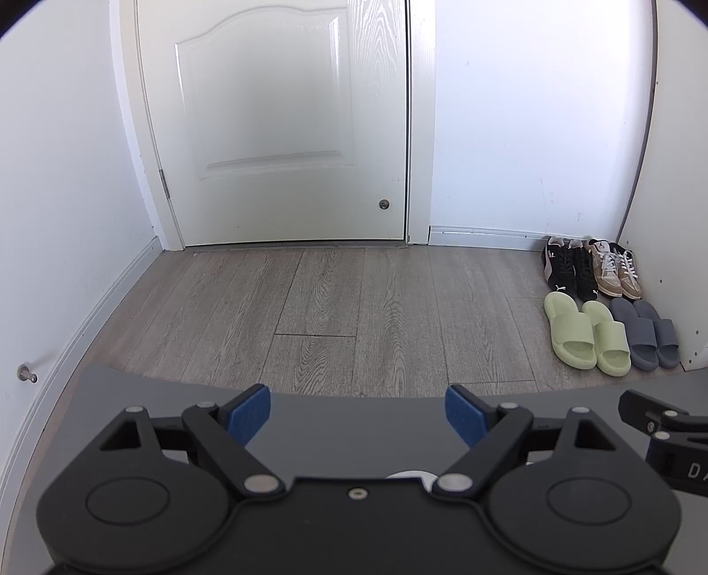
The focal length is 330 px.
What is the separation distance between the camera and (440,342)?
689 mm

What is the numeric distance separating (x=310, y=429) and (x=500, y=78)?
0.929m

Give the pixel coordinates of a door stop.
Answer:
(28,374)

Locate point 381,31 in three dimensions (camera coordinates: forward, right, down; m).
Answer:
(0.595, 0.055, -0.677)

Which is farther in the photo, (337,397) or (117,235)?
(117,235)

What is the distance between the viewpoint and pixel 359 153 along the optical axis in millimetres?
826

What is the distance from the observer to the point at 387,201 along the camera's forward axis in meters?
0.917

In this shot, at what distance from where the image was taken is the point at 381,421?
0.532 meters

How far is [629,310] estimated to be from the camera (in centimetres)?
69.9

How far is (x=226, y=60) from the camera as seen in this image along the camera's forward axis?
640 mm

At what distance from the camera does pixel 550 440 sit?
0.266 ft

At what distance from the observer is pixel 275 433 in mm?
521

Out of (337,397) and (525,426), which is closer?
(525,426)

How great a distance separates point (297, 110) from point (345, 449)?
2.624 ft

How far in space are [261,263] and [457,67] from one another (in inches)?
31.17

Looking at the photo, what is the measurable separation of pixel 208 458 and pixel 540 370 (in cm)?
68.2

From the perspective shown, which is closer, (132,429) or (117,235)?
(132,429)

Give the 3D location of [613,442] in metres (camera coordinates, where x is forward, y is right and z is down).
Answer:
(0.063, 0.069, 0.036)

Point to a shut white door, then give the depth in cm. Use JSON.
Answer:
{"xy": [283, 124], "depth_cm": 77.3}
